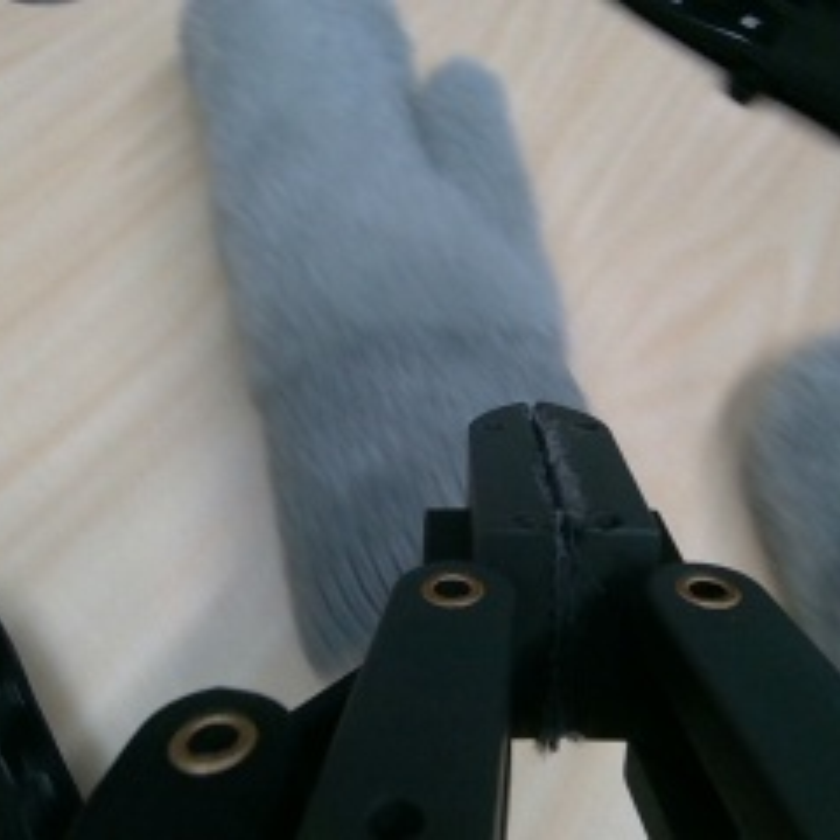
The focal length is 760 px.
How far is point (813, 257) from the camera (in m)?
0.243
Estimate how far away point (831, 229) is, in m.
0.250
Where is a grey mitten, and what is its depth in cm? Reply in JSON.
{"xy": [379, 246], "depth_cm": 18.6}
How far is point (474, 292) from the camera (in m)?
0.184
